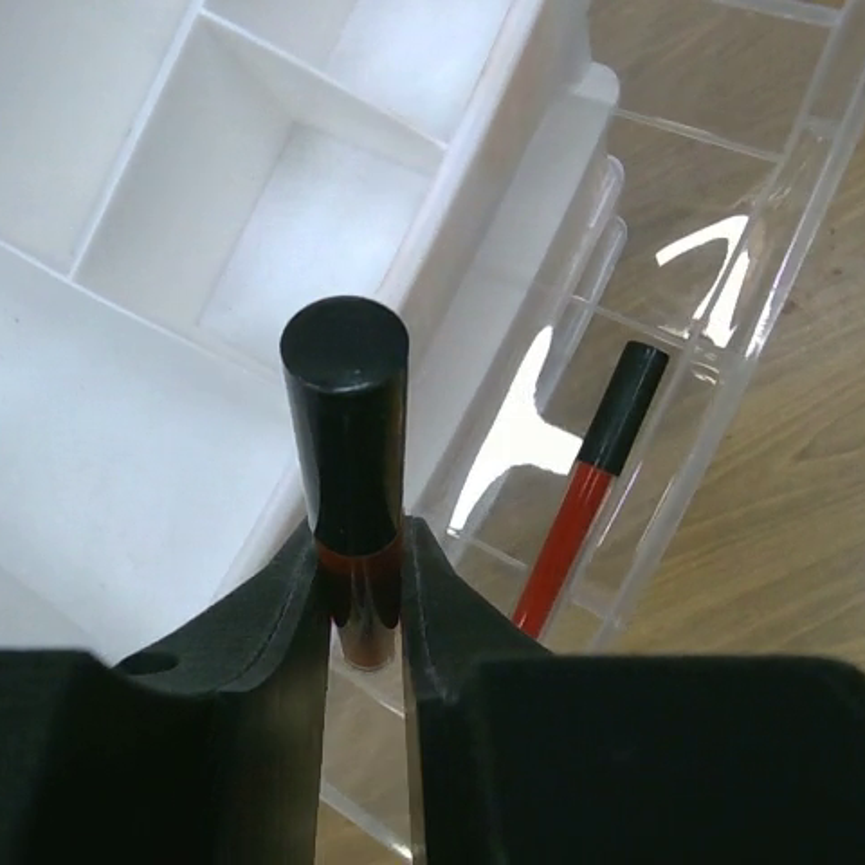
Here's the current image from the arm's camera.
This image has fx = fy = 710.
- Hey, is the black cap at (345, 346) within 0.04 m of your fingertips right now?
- no
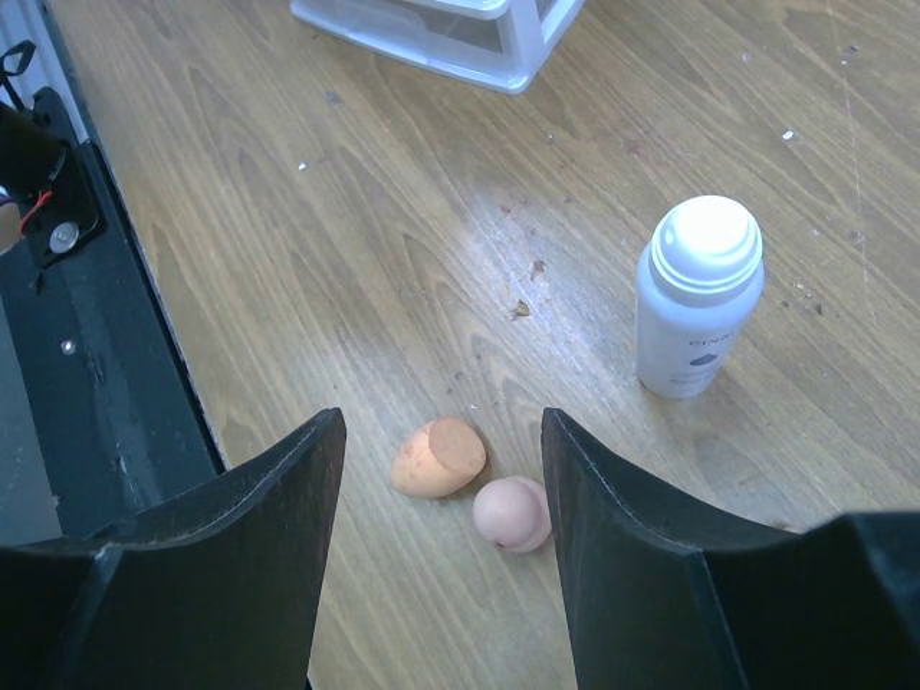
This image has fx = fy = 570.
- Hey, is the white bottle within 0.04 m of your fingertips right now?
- no
